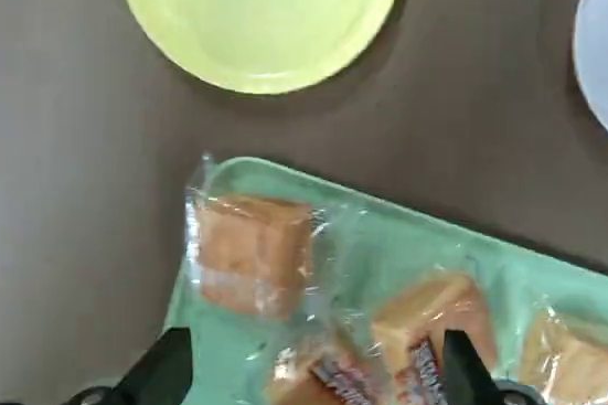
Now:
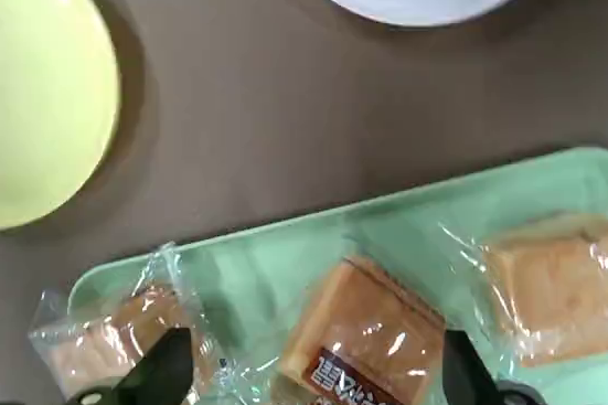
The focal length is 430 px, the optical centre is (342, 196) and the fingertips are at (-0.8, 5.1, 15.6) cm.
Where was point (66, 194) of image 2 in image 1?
[277, 87]
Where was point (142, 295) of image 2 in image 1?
[289, 208]
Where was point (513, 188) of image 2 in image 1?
[584, 286]
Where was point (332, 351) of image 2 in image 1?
[430, 337]
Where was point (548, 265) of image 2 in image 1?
[594, 363]
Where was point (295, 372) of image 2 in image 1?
[400, 341]
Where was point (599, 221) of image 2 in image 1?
out of view
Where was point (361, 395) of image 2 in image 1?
[434, 381]
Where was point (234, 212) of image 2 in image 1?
[392, 183]
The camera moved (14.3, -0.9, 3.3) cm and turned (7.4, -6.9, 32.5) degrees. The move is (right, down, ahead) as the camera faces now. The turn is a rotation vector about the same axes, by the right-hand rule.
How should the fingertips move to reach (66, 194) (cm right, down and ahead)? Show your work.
Match in image 1: (277, 87)
Lens distortion: small
With the camera's turn undone = (277, 87) rotated by (-7.4, 6.9, -32.5) degrees = (296, 179)
Disparity in x = 296 - 66 = 230 px
Pixels from centre = 296 - 342 = -46 px
Depth = (focal length · move right - pixels from centre · move ahead) / disparity = (430 · 14.3 - (-46) · 3.3) / 230 = (6149 - (-151.8)) / 230 = 6300.8 / 230 = 27.4 cm
Right of the camera ≈ -17.8 cm
Down from the camera ≈ -0.1 cm
Offset = (right, down, depth) - fingertips = (-17.8, -0.1, 27.4) - (-0.8, 5.1, 15.6) = (-17.0, -5.2, 11.8) cm
Between the fingers? no
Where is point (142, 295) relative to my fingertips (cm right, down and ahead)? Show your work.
Match in image 1: (289, 208)
Lens distortion: small
With the camera's turn undone = (289, 208) rotated by (-7.4, 6.9, -32.5) degrees = (368, 274)
Disparity in x = 368 - 142 = 226 px
Pixels from centre = 368 - 342 = 26 px
Depth = (focal length · move right - pixels from centre · move ahead) / disparity = (430 · 14.3 - 26 · 3.3) / 226 = (6149 - 85.8) / 226 = 6063.2 / 226 = 26.8 cm
Right of the camera = (x - centre x) · depth / focal length = (142 - 342) · 26.8 / 430 = -12.5 cm
Down from the camera = (y - centre y) · depth / focal length = (295 - 196) · 26.8 / 430 = 6.2 cm
Offset = (right, down, depth) - fingertips = (-12.5, 6.2, 26.8) - (-0.8, 5.1, 15.6) = (-11.7, 1.1, 11.2) cm
Between the fingers? no
